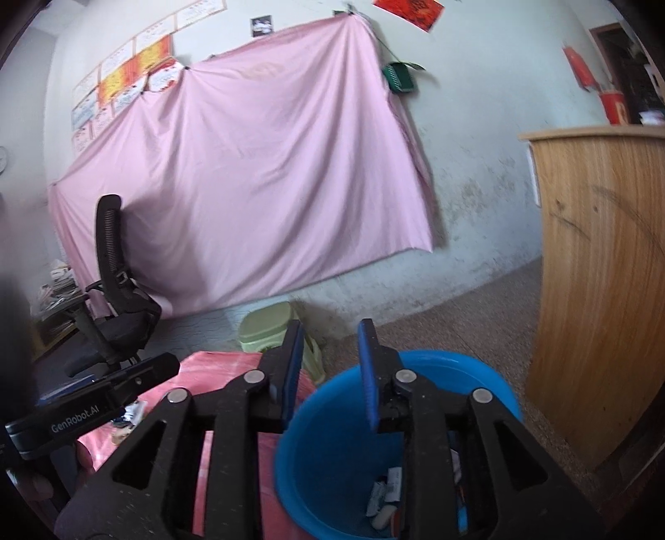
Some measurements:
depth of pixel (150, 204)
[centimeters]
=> Approximately 91 cm.
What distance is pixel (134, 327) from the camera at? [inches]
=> Somewhere near 28 in.
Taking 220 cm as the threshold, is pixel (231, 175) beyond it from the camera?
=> no
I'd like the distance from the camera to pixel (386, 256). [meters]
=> The camera is 1.08 m from pixel (386, 256).
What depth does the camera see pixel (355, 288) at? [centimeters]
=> Its depth is about 111 cm.
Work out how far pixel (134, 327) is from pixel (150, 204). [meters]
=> About 0.54 m apart.
